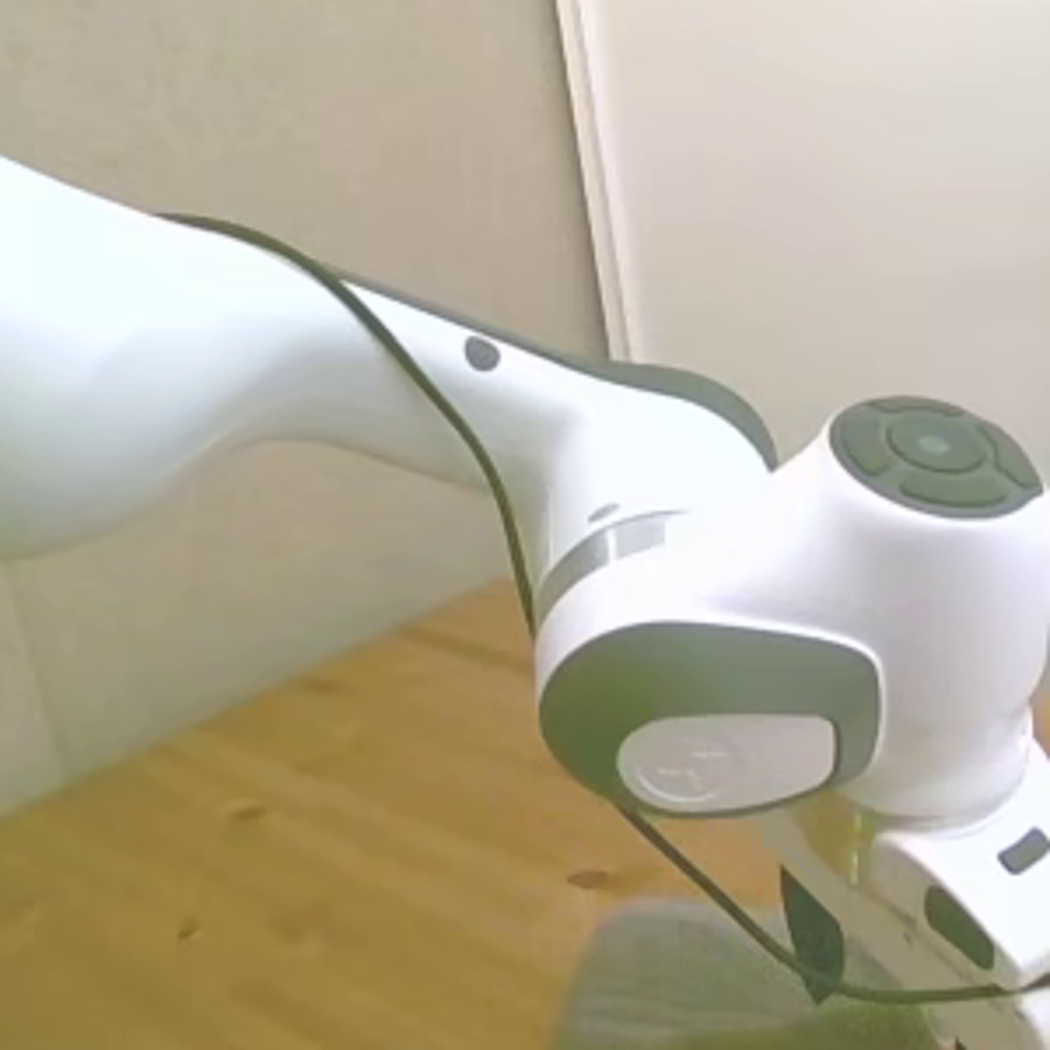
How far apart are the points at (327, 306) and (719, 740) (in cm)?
18.9
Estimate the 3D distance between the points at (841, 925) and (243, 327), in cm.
40.2
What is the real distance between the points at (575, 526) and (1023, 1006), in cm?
22.8
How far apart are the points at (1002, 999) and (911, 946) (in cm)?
4.6
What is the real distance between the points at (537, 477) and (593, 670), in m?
0.111
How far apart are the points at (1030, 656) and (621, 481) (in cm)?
15.0
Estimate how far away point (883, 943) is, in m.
0.557
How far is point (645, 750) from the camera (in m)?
0.427
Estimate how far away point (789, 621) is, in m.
0.424
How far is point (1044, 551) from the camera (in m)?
0.432
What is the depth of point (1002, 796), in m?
0.483
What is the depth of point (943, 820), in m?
0.477
